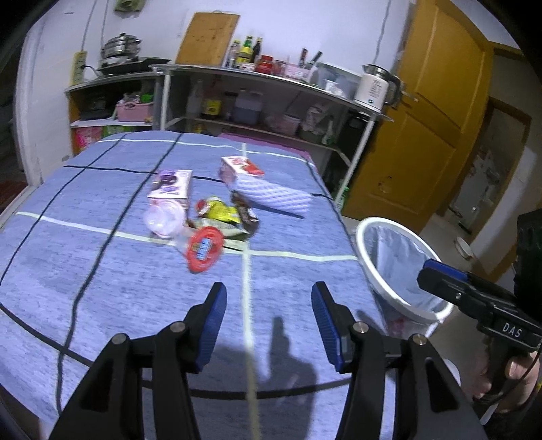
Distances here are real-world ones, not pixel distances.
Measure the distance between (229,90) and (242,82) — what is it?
0.294 feet

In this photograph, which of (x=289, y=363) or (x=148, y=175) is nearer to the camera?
(x=289, y=363)

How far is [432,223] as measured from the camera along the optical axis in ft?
5.938

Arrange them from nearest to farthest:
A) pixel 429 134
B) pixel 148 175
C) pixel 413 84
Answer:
1. pixel 148 175
2. pixel 413 84
3. pixel 429 134

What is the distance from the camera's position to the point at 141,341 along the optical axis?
67mm

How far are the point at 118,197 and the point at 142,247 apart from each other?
0.382 ft

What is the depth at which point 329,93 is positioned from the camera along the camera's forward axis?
2.475 feet

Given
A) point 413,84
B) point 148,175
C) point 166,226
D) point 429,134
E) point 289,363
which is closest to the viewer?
point 289,363

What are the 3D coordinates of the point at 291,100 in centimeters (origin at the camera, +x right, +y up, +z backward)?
(15.0, 85.7, -115.0)

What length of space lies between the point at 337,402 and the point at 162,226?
0.837 ft

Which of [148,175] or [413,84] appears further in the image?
[413,84]

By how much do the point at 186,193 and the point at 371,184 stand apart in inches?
48.83

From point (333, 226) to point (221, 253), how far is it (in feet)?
0.581

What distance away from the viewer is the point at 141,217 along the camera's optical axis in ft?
0.775

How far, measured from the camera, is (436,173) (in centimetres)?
107.5

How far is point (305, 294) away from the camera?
0.213 m

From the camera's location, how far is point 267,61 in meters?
0.922

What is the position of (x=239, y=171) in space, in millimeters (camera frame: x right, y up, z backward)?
(-46, 99, -322)

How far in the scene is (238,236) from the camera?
24.8cm

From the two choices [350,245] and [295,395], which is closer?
[295,395]

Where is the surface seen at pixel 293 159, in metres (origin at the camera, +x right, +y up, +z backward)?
(0.062, 0.179, -0.486)

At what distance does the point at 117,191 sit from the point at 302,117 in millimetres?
1216

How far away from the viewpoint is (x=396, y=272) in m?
0.413
